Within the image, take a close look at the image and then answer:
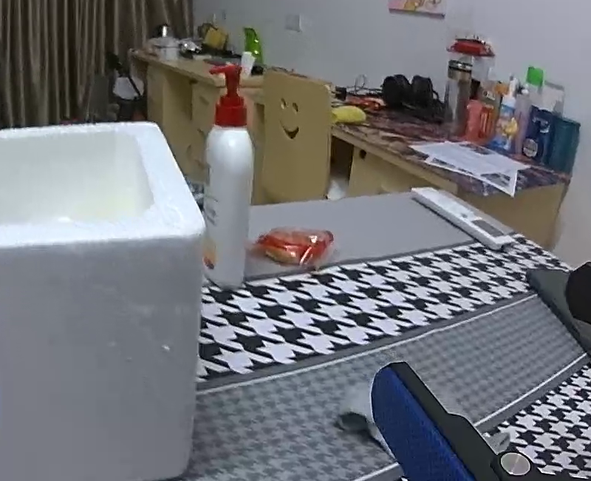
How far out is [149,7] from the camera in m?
3.31

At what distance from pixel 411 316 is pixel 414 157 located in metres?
0.61

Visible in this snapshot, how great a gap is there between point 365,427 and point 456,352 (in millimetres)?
136

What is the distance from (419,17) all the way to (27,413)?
1743 mm

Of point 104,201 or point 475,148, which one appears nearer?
point 104,201

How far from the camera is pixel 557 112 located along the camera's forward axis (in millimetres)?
1131

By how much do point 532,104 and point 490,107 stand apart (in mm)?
137

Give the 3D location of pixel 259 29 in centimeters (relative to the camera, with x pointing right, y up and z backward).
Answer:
(-16.7, 127.0, -255.8)

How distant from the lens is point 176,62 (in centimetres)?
242.0

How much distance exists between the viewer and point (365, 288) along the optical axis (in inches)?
18.08

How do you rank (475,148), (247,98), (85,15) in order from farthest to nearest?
1. (85,15)
2. (247,98)
3. (475,148)

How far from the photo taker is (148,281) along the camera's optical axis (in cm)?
16.3

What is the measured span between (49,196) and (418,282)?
0.38 metres

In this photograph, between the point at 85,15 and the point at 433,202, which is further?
the point at 85,15

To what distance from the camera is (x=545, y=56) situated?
113.7cm

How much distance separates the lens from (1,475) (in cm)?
18.5

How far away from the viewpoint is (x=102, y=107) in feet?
10.24

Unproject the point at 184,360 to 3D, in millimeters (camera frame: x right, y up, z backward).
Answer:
(-47, -52, -189)

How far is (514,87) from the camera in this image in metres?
1.21

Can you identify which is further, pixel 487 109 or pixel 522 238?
pixel 487 109

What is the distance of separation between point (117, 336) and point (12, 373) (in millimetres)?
51

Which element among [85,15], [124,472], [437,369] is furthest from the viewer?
[85,15]

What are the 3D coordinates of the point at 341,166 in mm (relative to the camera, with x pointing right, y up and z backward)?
(137, 209, -1304)
